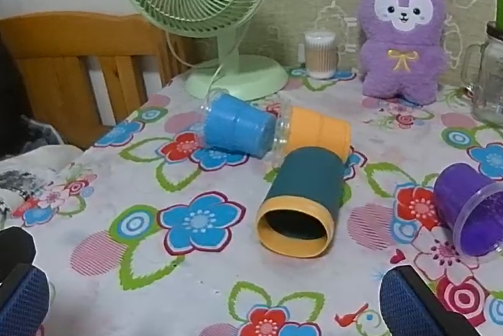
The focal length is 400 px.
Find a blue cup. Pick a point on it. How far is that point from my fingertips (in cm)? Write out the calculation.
Where the fingertips would meet: at (216, 265), depth ≈ 12.9 cm
Blue cup: at (240, 126), depth ≈ 46.4 cm
Forward = object depth - fingertip depth = 46.4 - 12.9 = 33.5 cm
Right of the fingertips ≈ 3.0 cm
Down from the fingertips ≈ -7.0 cm
Total distance = √(forward² + right² + down²) = √(33.5² + 3.0² + (-7.0)²) = 34.4 cm
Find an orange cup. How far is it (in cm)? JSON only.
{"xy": [318, 129], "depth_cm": 41.9}
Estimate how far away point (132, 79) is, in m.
0.870
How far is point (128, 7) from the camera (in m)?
0.812
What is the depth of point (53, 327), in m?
0.299
